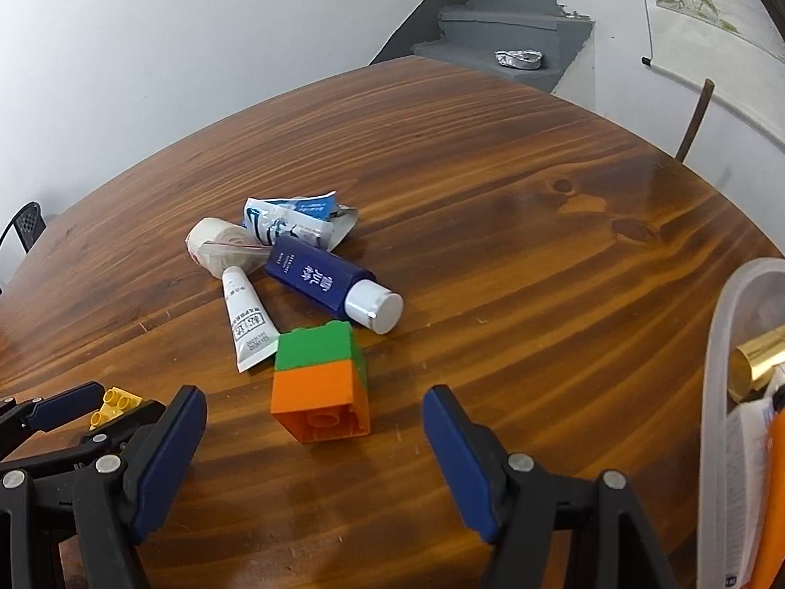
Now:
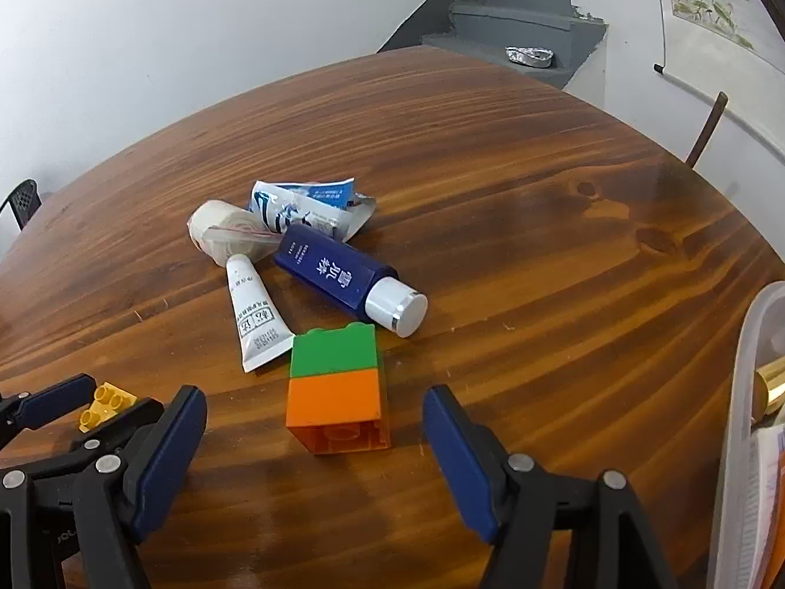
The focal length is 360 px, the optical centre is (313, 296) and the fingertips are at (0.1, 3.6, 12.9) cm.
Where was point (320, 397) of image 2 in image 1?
[300, 387]
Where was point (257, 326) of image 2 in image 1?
[249, 330]
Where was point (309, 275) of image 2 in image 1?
[296, 282]
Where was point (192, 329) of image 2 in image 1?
[191, 336]
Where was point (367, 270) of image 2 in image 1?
[346, 274]
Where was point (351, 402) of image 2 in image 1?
[327, 390]
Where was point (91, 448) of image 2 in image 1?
[98, 441]
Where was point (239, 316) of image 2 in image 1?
[234, 322]
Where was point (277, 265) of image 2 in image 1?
[268, 275]
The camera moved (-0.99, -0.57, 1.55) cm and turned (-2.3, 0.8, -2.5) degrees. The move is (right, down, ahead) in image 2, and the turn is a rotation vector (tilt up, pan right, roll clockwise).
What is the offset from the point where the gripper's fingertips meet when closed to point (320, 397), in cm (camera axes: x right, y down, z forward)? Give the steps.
In image 1: (300, 387)
Lens distortion: small
Without the rotation = (300, 387) rotated by (2.3, -0.8, 2.5) degrees = (291, 371)
Shift in x = 291 - 320 = -29 px
Pixels from centre = 291 - 313 = -22 px
Depth = (focal length × move right - pixels from centre × move ahead) / shift = (360 × (-0.99) - (-22) × 1.55) / (-29) = (-356.4 - (-34.1)) / (-29) = -322.3 / (-29) = 11.1 cm
Right of the camera = (x - centre x) × depth / focal length = (320 - 313) × 11.1 / 360 = 0.2 cm
Down from the camera = (y - centre y) × depth / focal length = (397 - 296) × 11.1 / 360 = 3.1 cm
From the fingertips = (right, down, depth) - fingertips = (0.2, 3.1, 11.1) - (0.1, 3.6, 12.9) = (0.1, -0.5, -1.8) cm
Would closing now pinch that exact spot? yes
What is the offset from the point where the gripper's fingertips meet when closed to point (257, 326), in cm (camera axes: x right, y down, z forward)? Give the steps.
In image 1: (249, 330)
Lens distortion: small
Without the rotation = (249, 330) rotated by (2.3, -0.8, 2.5) degrees = (243, 313)
Shift in x = 243 - 257 = -14 px
Pixels from centre = 243 - 313 = -70 px
Depth = (focal length × move right - pixels from centre × move ahead) / shift = (360 × (-0.99) - (-70) × 1.55) / (-14) = (-356.4 - (-108.5)) / (-14) = -247.9 / (-14) = 17.7 cm
Right of the camera = (x - centre x) × depth / focal length = (257 - 313) × 17.7 / 360 = -2.8 cm
Down from the camera = (y - centre y) × depth / focal length = (326 - 296) × 17.7 / 360 = 1.5 cm
From the fingertips = (right, down, depth) - fingertips = (-2.8, 1.5, 17.7) - (0.1, 3.6, 12.9) = (-2.9, -2.1, 4.8) cm
Would closing now pinch that exact spot? no
